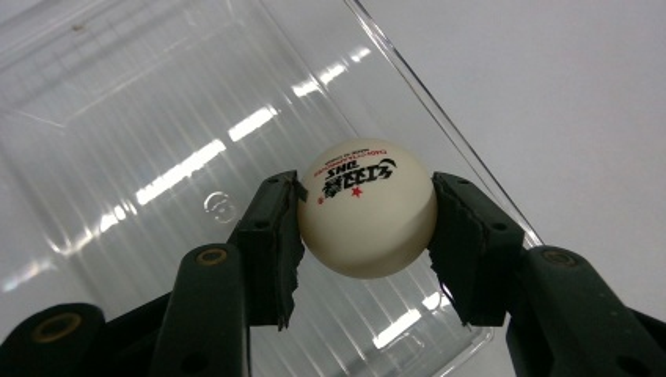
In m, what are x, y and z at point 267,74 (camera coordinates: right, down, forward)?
(-0.034, -0.059, 0.176)

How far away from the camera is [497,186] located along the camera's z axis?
176mm

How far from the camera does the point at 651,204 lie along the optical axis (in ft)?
0.587

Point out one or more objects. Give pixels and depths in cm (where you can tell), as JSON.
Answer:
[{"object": "white ping-pong ball", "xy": [366, 208], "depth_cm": 7.6}, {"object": "clear plastic tray", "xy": [142, 124]}]

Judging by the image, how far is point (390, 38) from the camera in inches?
7.16

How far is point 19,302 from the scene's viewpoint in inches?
6.27

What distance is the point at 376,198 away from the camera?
7.6cm

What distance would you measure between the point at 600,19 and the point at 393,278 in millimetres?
184

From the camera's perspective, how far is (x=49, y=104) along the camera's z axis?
0.556ft

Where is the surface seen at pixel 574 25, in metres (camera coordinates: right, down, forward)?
(0.134, -0.091, 0.188)

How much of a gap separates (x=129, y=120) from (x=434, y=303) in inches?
6.98

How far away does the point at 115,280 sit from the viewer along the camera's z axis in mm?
162

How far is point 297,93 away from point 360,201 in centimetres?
11.5

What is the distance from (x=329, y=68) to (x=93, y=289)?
15.9 cm

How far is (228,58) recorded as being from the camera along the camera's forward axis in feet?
0.576

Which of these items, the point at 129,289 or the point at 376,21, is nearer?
the point at 129,289
